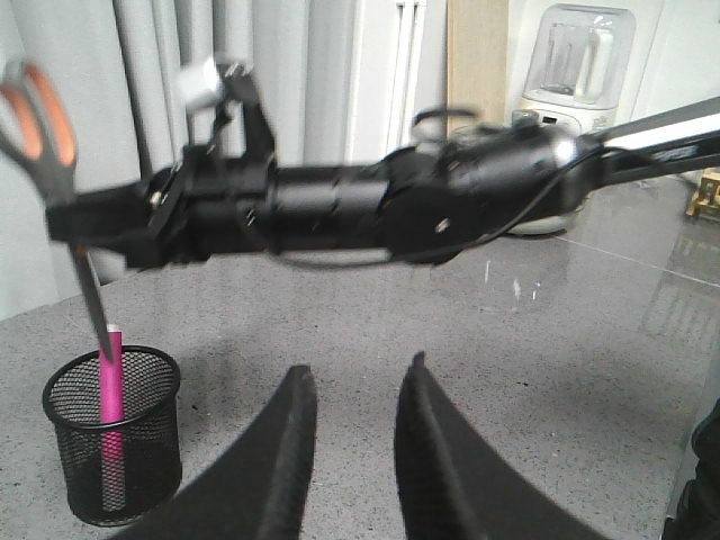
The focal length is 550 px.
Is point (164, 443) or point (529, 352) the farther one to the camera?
point (529, 352)

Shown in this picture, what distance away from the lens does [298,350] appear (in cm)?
61.0

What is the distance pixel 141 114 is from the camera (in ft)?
2.241

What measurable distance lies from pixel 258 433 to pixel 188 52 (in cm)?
70.7

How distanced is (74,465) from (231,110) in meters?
0.265

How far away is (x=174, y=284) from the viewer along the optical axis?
2.331ft

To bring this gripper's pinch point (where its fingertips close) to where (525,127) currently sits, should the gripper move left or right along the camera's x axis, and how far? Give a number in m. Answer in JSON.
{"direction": "right", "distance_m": 0.101}

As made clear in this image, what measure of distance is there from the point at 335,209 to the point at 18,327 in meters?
0.451

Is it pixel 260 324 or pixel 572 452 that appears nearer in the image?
pixel 572 452

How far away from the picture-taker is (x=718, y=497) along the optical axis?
41.5 cm

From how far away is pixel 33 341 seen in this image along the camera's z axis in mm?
578

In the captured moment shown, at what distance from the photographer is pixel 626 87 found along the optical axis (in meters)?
1.380

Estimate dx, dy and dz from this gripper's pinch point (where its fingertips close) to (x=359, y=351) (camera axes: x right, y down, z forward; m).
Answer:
(-0.001, 0.083, 0.502)

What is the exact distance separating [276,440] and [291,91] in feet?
2.716

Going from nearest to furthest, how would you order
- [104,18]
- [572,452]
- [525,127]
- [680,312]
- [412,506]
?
[412,506] < [525,127] < [572,452] < [104,18] < [680,312]

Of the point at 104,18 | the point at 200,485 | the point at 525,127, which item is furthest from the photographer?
the point at 104,18

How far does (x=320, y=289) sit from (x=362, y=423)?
0.246 m

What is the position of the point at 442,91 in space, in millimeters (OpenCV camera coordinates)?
(183, -350, 1245)

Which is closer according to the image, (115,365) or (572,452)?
(115,365)

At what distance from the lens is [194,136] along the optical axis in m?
0.762

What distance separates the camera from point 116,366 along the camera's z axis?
1.284 feet

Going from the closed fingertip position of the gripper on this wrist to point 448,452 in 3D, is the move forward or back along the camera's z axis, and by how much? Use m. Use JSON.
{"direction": "back", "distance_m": 0.032}

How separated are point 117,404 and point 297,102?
0.595 m

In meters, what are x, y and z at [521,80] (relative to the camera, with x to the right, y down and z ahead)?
(0.422, -0.440, 1.466)

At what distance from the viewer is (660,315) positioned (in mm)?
747

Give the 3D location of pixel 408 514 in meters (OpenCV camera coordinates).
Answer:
(0.008, 0.047, 0.098)

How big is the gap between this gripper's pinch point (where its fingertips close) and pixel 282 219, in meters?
0.223
